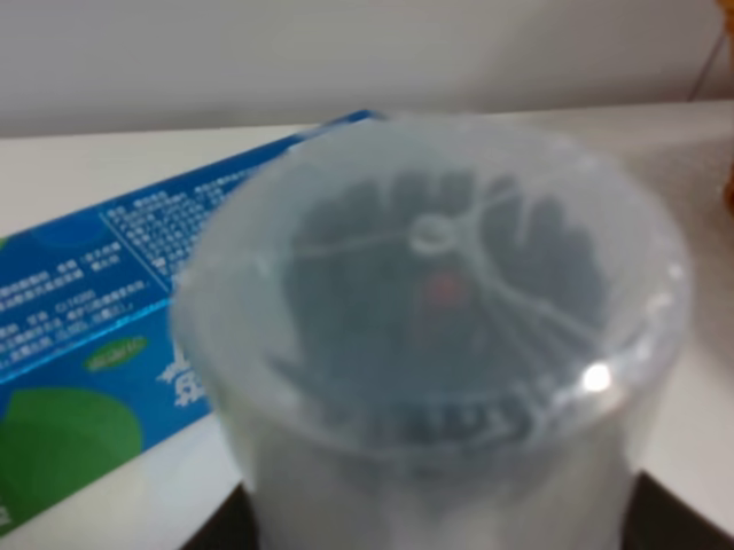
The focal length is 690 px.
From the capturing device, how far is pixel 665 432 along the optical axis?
1.001ft

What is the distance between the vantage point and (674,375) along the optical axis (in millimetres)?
336

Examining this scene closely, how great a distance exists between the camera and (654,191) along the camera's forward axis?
0.466 m

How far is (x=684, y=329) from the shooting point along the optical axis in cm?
36.9

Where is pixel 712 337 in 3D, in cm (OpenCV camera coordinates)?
(17.6, 3.1, 36.4)

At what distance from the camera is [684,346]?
357 millimetres

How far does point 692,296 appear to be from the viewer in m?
0.389

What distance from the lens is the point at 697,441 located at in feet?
1.003

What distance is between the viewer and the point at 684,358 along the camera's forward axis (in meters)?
0.346

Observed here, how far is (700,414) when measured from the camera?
0.319 metres
